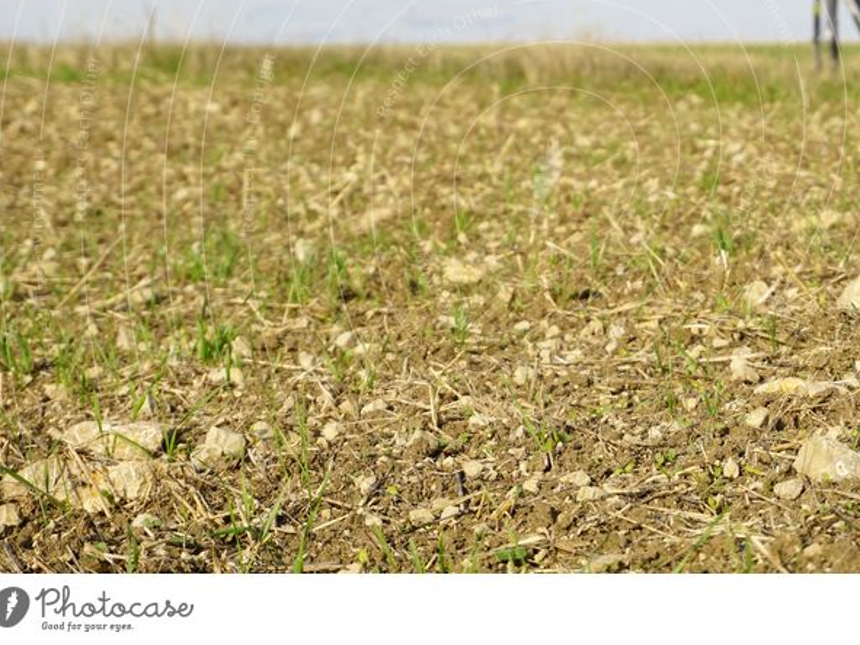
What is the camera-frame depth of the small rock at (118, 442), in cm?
302.3
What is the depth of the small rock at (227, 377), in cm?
343.9
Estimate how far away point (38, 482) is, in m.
2.914
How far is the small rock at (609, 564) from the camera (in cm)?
242.0
